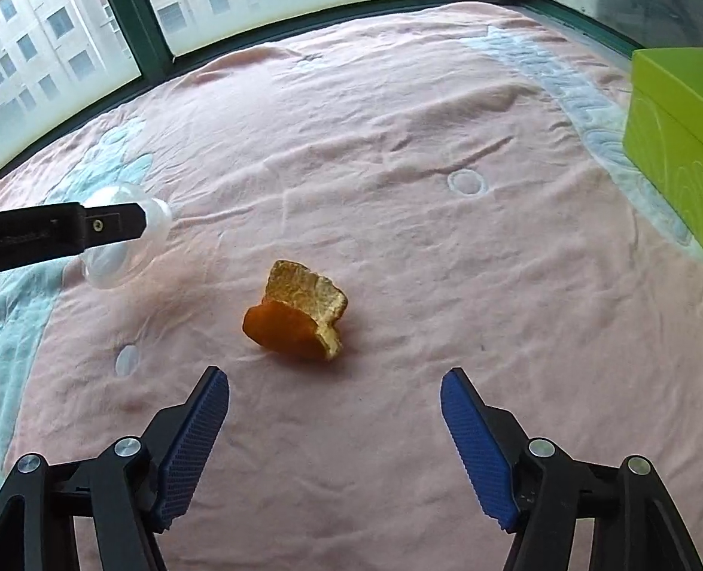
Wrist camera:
pink blanket (x, y)	(422,251)
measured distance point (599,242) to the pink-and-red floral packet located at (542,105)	Not in the image
